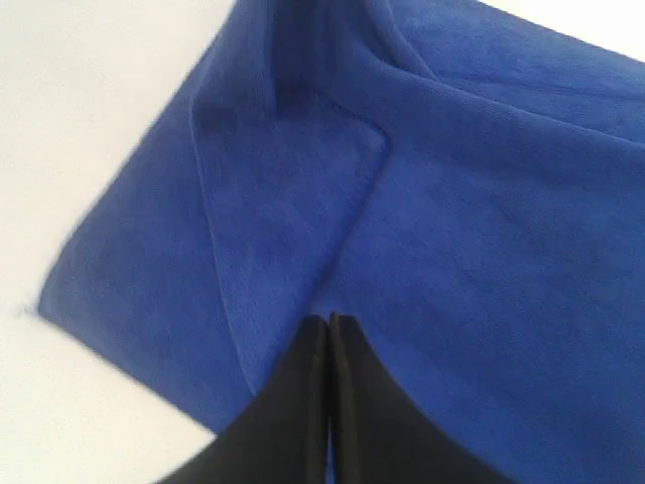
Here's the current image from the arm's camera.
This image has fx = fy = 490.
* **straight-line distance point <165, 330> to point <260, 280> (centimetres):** 6
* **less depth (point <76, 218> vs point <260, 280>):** point <260, 280>
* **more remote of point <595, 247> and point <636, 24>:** point <636, 24>
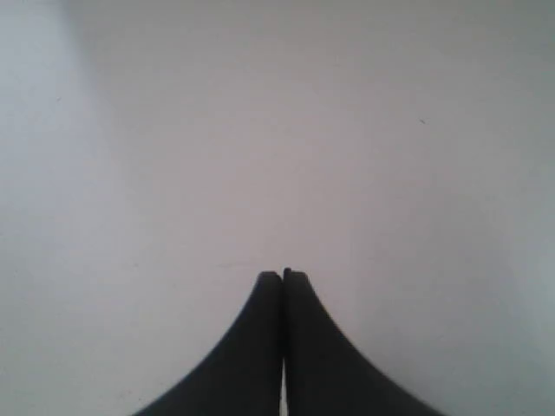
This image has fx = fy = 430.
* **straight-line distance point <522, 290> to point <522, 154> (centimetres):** 15
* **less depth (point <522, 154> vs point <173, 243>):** point <173, 243>
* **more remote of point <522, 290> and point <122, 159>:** point <122, 159>
